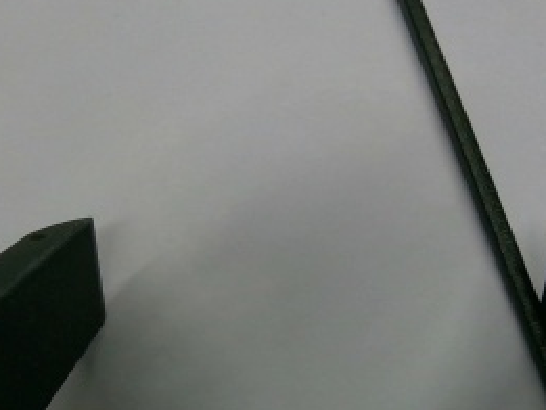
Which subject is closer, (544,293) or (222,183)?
(544,293)

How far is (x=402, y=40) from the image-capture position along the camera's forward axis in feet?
0.435

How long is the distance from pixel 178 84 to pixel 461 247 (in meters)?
0.086

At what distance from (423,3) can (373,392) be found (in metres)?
0.113

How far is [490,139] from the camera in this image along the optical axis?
0.118m

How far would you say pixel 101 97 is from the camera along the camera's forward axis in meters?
0.127

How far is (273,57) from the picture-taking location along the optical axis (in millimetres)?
131

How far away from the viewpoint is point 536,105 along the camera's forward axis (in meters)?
0.122

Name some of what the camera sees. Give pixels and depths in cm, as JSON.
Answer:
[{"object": "rod", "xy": [465, 149], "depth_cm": 11.7}]

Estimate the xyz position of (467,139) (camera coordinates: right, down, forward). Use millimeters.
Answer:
(51, -17, 118)

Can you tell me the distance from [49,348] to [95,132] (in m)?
0.069

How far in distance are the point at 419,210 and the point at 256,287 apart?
4.4cm

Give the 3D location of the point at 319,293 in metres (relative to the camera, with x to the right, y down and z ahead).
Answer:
(0.011, 0.020, 0.104)

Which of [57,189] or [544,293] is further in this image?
[57,189]

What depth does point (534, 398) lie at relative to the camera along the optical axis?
95mm

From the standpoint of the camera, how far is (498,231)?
0.354 feet

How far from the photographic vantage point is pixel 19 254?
6.9 centimetres
